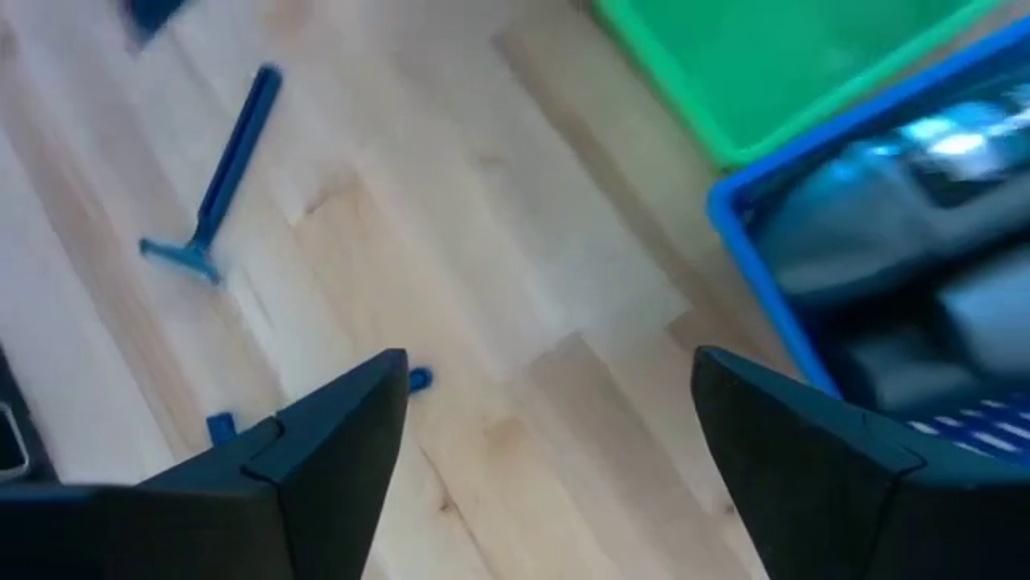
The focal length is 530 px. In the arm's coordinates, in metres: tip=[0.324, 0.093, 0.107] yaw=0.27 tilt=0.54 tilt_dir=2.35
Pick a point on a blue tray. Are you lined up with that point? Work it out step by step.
Blue tray: pixel (1000, 53)
Where the gripper would land: (617, 363)
Error right in the picture ≈ 0.114 m
Error up in the picture ≈ 0.090 m
Picture right, in the arm's axes = (cos(yaw), sin(yaw)) = (cos(0.27), sin(0.27)) = (0.964, 0.267)
Picture up, in the arm's axes = (-sin(yaw), cos(yaw)) = (-0.267, 0.964)
Move = error right * picture right + error up * picture up = 0.114 * (0.964, 0.267) + 0.090 * (-0.267, 0.964) = (0.086, 0.117) m
Goal = tip + move = (0.324, 0.093) + (0.086, 0.117) = (0.410, 0.210) m
Length of the move = sqrt(0.086^2 + 0.117^2) = 0.145 m
Lined up (within 0.02 m)? 0.145 >= 0.02, so no
